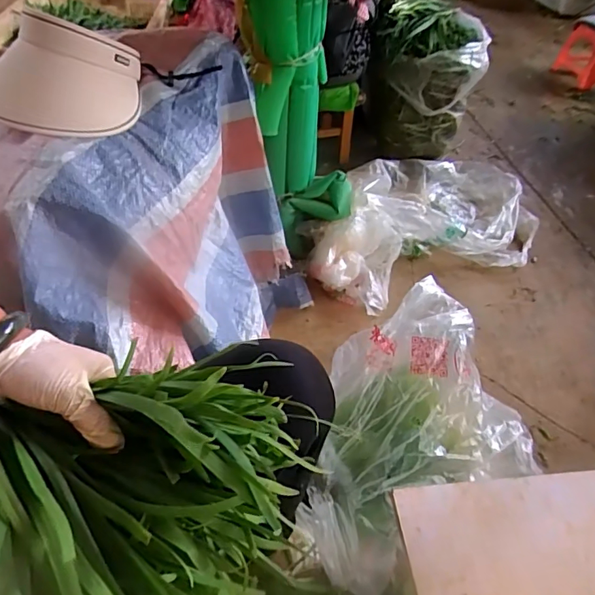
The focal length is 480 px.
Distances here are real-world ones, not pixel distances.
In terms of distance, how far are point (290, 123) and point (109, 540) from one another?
38.89 inches

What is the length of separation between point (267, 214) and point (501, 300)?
661 mm

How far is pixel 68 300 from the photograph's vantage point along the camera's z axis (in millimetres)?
614

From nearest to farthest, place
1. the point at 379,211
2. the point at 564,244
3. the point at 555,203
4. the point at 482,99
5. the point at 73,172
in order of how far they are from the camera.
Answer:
1. the point at 73,172
2. the point at 379,211
3. the point at 564,244
4. the point at 555,203
5. the point at 482,99

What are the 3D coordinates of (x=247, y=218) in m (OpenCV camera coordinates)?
(-0.111, -0.175, 1.070)

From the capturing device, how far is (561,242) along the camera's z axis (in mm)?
1449

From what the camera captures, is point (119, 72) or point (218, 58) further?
point (218, 58)

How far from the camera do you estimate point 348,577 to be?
614 mm

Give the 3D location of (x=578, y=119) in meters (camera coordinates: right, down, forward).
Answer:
(1.251, -0.794, 2.152)

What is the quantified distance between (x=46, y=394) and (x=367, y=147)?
1.546m

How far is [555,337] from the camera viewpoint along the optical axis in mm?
1182

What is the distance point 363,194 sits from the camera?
1.250m

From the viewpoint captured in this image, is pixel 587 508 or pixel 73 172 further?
pixel 73 172

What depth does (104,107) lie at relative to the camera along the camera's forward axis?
2.559 ft

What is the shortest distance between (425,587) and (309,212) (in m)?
0.933

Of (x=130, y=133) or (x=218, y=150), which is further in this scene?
(x=218, y=150)

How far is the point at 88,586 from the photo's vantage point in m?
0.268

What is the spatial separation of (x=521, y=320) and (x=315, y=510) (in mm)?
810

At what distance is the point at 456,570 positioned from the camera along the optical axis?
48.5cm

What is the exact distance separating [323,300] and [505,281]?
0.512 meters

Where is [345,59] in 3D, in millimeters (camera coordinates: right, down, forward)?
(135, -669, 1359)

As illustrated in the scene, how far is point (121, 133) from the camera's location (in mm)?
716

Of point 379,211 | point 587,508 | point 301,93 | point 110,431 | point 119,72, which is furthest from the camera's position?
point 379,211
